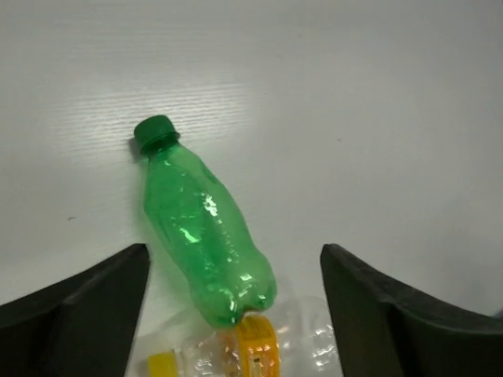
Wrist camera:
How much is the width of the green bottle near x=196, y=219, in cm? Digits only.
5.8
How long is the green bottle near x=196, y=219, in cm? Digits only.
15.5
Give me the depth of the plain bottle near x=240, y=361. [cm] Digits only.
25.5
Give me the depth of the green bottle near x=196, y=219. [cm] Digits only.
25.3
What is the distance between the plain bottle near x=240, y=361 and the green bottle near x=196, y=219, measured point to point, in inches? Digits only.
4.1
